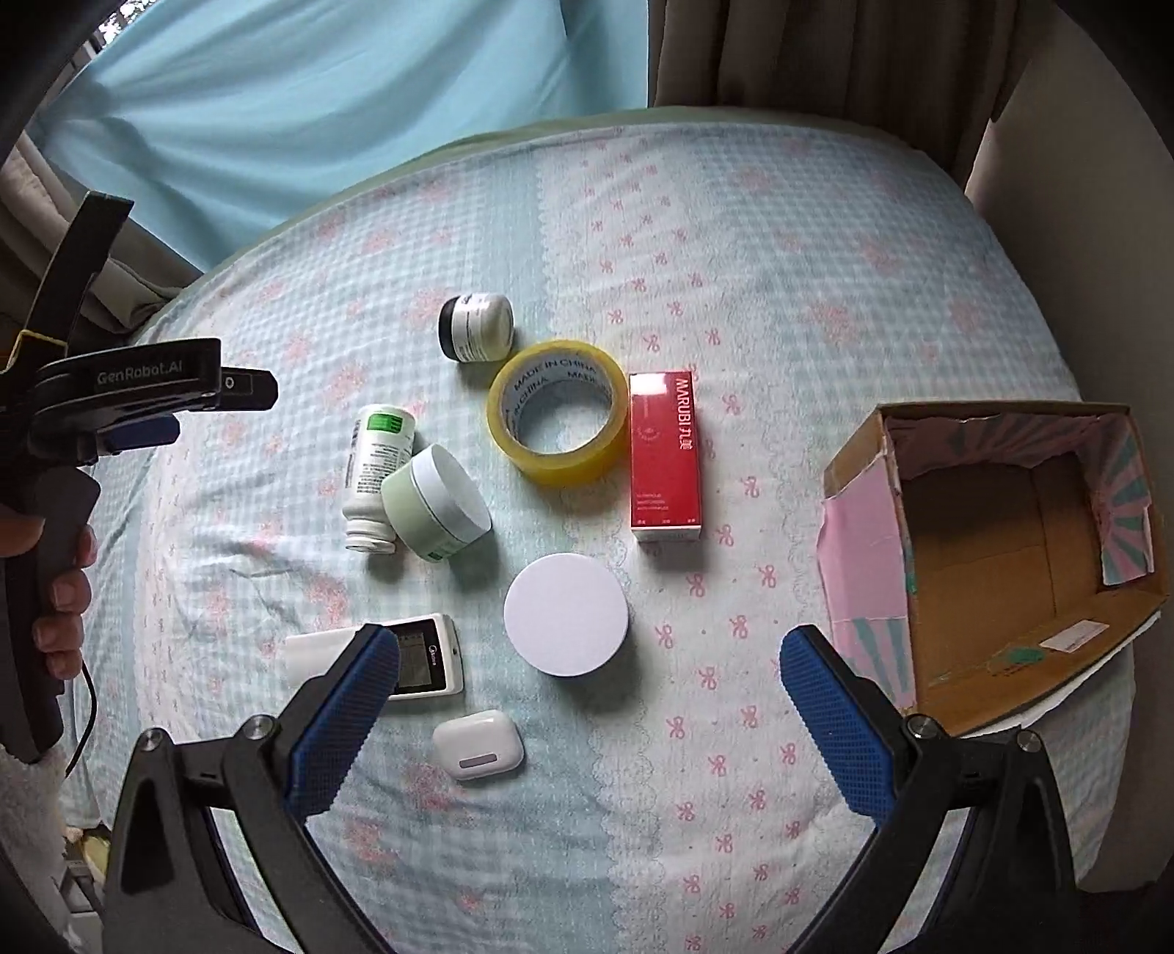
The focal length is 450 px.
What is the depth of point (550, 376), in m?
0.313
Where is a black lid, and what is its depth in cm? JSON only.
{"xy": [446, 312], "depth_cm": 29.8}
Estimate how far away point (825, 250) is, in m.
0.325
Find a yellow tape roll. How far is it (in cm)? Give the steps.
Pixel: (548, 362)
Edges: (558, 340), (558, 485)
Size in the image = 485 − 340 = 145 px
Physical size ≈ 9.7 cm
Depth = focal length × physical size ÷ size in the image = 450 × 9.7 ÷ 145 = 30.1 cm
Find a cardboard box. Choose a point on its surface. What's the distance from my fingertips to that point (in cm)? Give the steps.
Where the fingertips would meet: at (591, 623), depth ≈ 12.9 cm
Cardboard box: at (662, 415), depth ≈ 27.0 cm
Ahead = object depth − fingertip depth = 27.0 − 12.9 = 14.1 cm
Right of the fingertips ≈ 4.4 cm
Down from the fingertips ≈ -8.8 cm
Total distance = √(ahead² + right² + down²) = √(14.1² + 4.4² + (-8.8)²) = 17.2 cm
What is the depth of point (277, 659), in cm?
29.7
